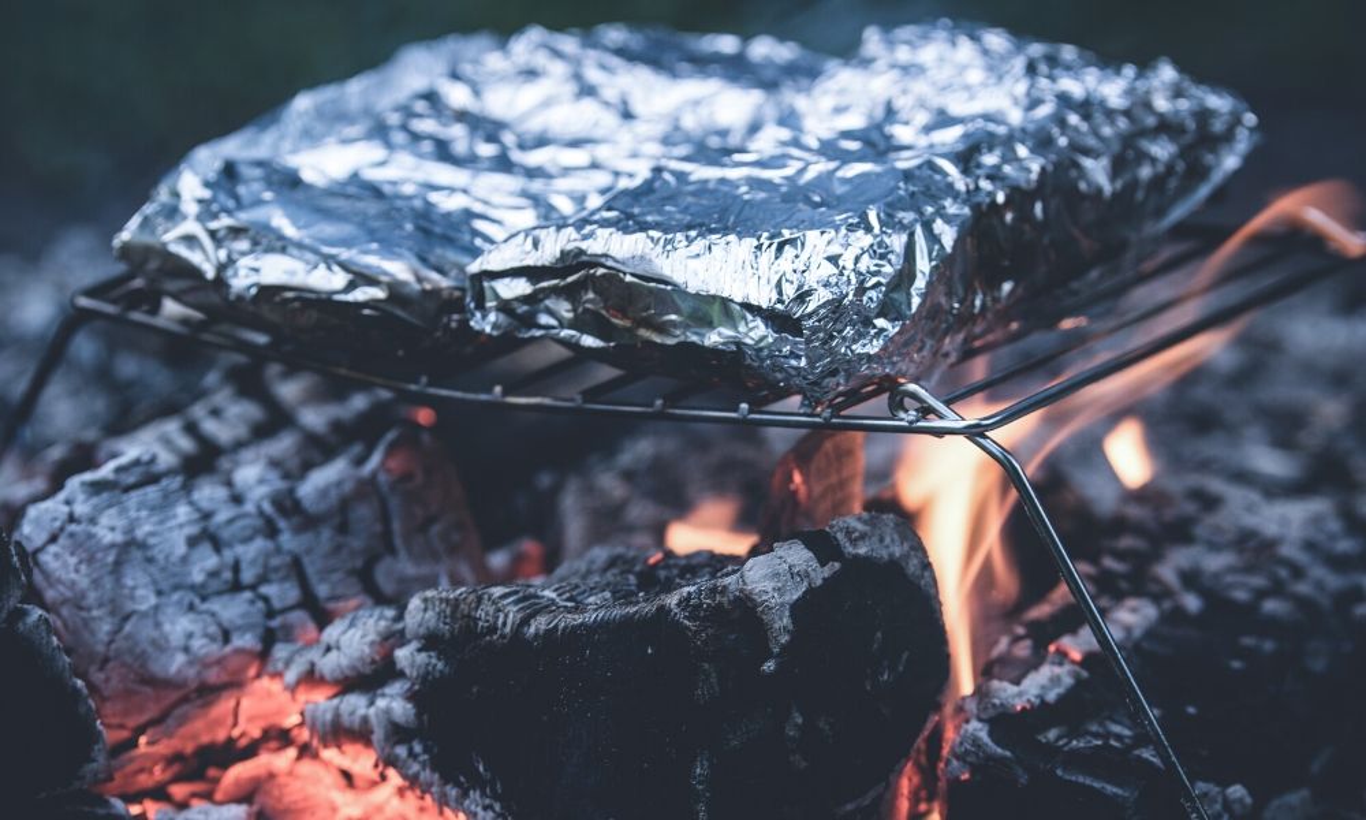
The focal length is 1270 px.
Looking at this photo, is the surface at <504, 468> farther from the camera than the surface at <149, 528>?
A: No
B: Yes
B: Yes
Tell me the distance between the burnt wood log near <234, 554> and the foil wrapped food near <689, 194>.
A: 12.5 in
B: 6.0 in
B: 6.0 in
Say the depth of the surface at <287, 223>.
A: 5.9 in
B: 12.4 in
B: 12.4 in
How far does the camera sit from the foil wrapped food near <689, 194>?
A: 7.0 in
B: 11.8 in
B: 11.8 in
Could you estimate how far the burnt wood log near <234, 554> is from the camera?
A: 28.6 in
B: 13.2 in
B: 13.2 in
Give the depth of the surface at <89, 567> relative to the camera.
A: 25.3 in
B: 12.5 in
B: 12.5 in
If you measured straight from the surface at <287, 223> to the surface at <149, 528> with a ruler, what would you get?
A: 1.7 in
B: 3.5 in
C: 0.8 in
B: 3.5 in
